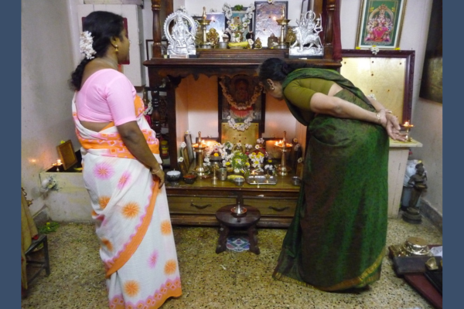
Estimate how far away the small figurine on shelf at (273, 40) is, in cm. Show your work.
Edge pixels: (272, 33), (272, 48)
True size ≈ 13.0 cm
Size in pixels = 48 - 33 = 15 px
Focal length ≈ 340 px
Distance from the camera = focal length × true size / size in pixels = 340 × 13.0 / 15 = 294.7 cm
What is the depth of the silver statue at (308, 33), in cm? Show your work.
Edge pixels: (308, 11), (307, 56)
True size ≈ 36.4 cm
Size in pixels = √((308 - 307)² + (56 - 11)²) = 45 px
Distance from the camera = focal length × true size / size in pixels = 340 × 36.4 / 45 = 275.0 cm
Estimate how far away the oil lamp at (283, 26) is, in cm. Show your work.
Edge pixels: (282, 10), (286, 47)
True size ≈ 30.9 cm
Size in pixels = √((286 - 282)² + (47 - 10)²) = 37 px
Distance from the camera = focal length × true size / size in pixels = 340 × 30.9 / 37 = 283.9 cm
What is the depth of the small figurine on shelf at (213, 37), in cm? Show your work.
Edge pixels: (213, 28), (213, 47)
True size ≈ 16.7 cm
Size in pixels = 47 - 28 = 19 px
Distance from the camera = focal length × true size / size in pixels = 340 × 16.7 / 19 = 298.8 cm
